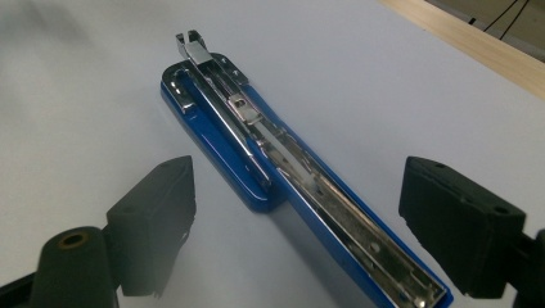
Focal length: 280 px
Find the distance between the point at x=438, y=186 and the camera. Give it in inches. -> 3.0 in
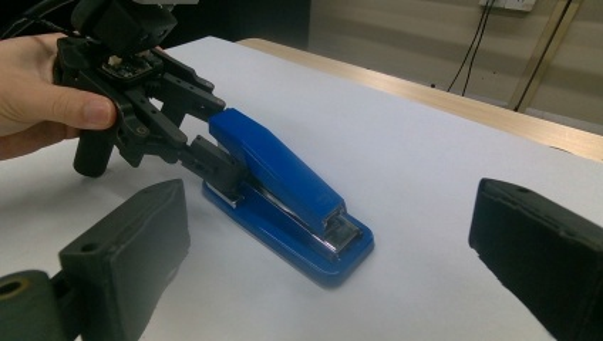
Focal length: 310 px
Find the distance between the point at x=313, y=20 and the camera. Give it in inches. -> 62.7 in
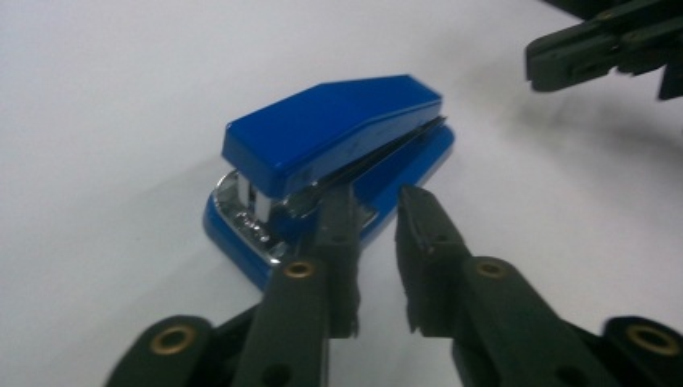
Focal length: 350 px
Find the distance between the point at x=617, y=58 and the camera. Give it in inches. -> 7.6 in
